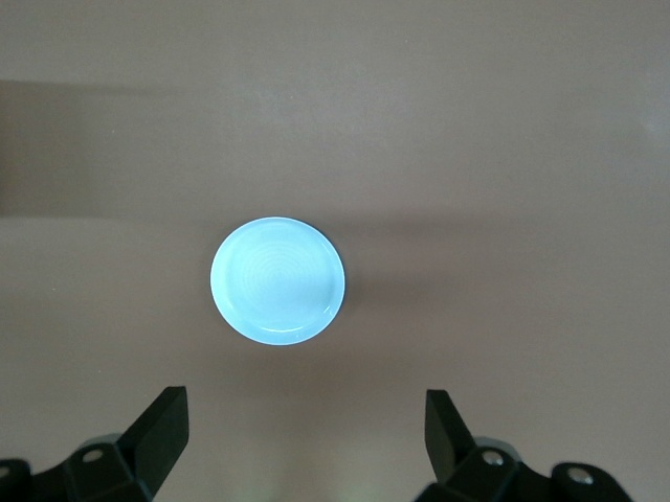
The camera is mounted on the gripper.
How far does the plate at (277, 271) sit to either side of the jaws (m)? Count right as positive. Answer: -0.069
Still short of the plate after the jaws advance 0.9 m straight ahead? Answer: no
